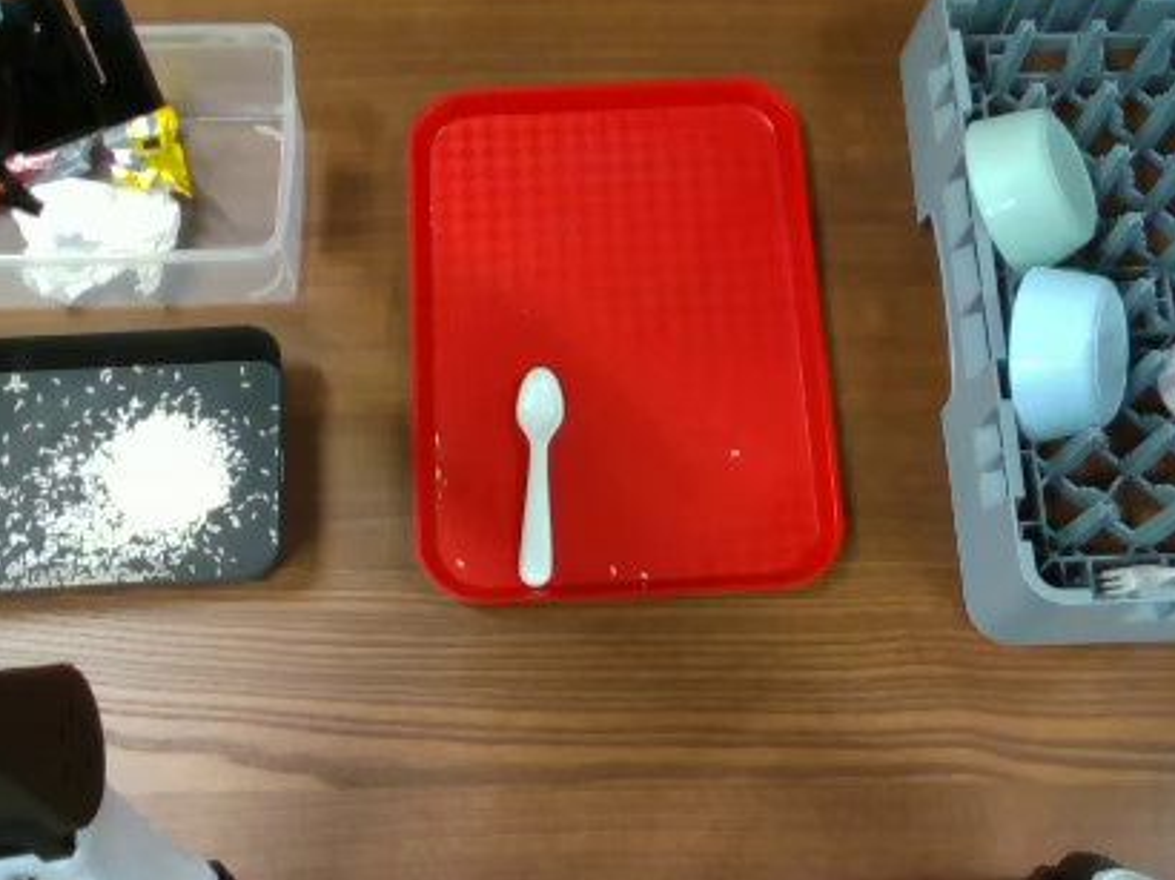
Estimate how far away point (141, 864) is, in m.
0.608
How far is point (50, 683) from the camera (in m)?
0.477
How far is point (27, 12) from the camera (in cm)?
59.9
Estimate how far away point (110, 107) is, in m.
0.618
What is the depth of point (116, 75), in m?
0.625
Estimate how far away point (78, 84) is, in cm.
60.7
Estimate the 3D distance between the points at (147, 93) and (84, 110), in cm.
3.2
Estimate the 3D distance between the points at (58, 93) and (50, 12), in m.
0.035
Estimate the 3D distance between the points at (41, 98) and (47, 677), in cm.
28.8
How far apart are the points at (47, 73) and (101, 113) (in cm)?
3.0
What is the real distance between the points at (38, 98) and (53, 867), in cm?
34.3
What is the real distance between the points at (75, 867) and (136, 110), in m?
0.349
